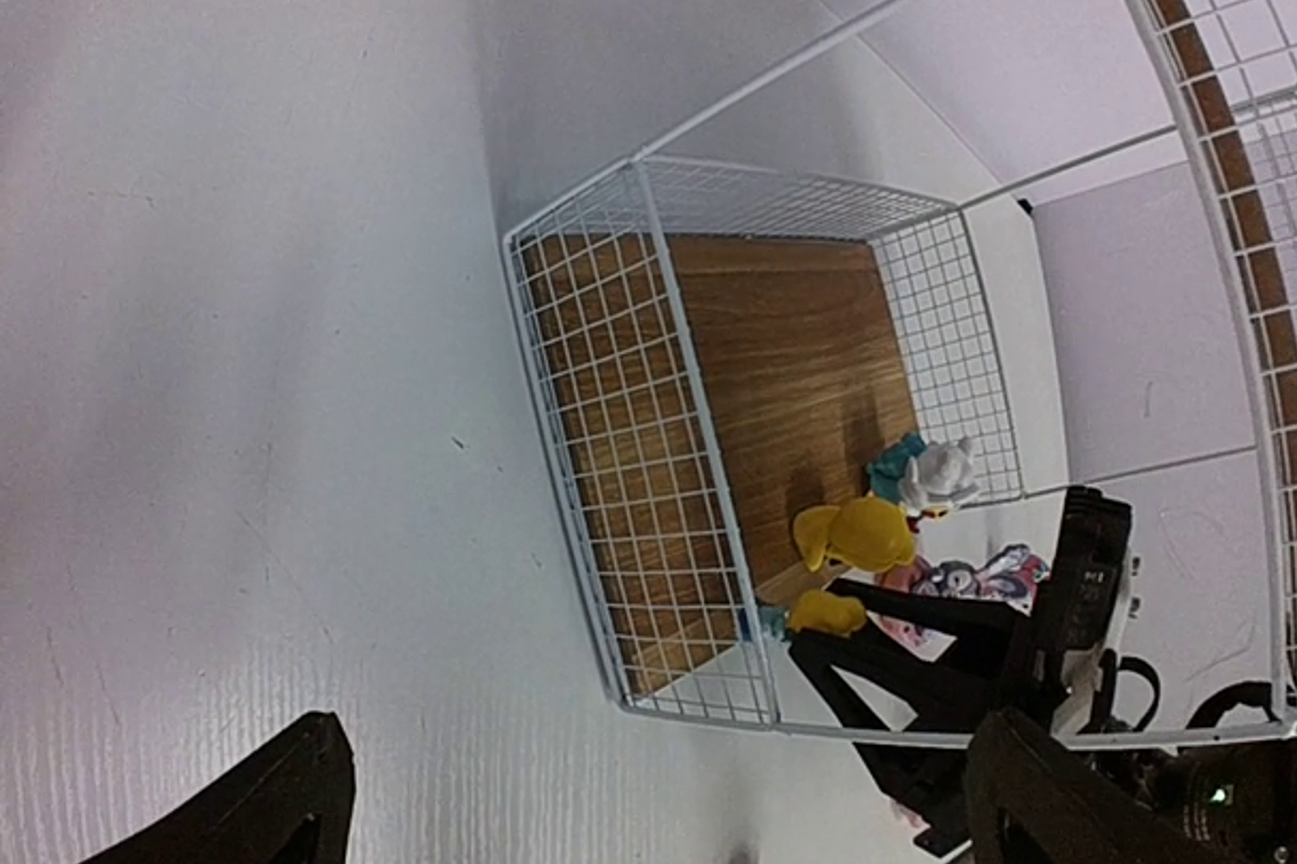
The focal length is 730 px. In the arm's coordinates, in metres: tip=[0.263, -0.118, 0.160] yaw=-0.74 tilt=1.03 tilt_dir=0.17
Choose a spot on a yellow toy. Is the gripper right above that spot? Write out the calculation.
Yellow toy: at (865, 532)
Where the gripper would land: (302, 662)
Offset right in the picture: about 0.236 m
Offset up in the picture: about 0.057 m
Picture right, in the arm's axes = (cos(yaw), sin(yaw)) = (cos(-0.74), sin(-0.74)) = (0.738, -0.674)
Picture up, in the arm's axes = (-sin(yaw), cos(yaw)) = (0.674, 0.738)
Move = offset right * picture right + offset up * picture up = 0.236 * (0.738, -0.674) + 0.057 * (0.674, 0.738) = (0.213, -0.117) m
Target = tip + move = (0.263, -0.118) + (0.213, -0.117) = (0.476, -0.235) m
Distance to move = sqrt(0.213^2 + (-0.117)^2) = 0.243 m
Lined up (within 0.02 m)? 0.243 >= 0.02, so no
